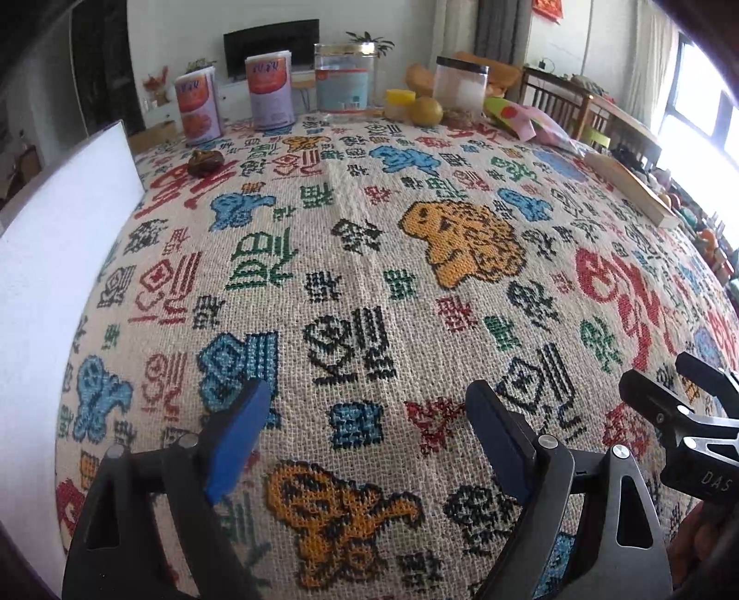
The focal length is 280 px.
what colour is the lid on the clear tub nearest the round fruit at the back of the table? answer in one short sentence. the lid is black.
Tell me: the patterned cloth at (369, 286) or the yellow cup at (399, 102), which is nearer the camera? The patterned cloth
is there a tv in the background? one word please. yes
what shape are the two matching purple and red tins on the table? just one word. cylindrical
